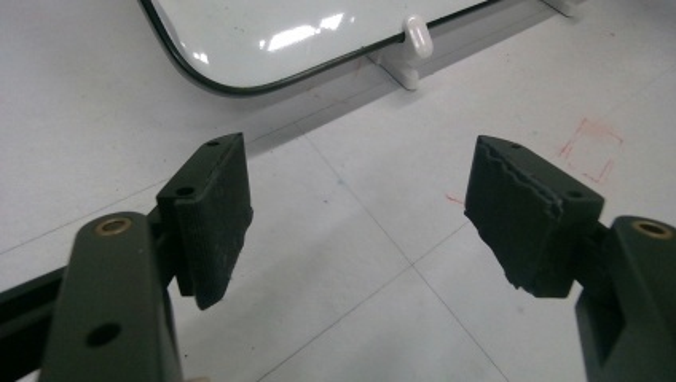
The camera is separated from the spot at [51, 102] by 16.7 cm.
The camera is separated from the spot at [609, 126] by 20.4 cm.
Looking through the camera, the spot at [436, 24] is about 18.8 cm away.
The distance between the camera and the spot at [233, 56] comes out to 13.9 cm.
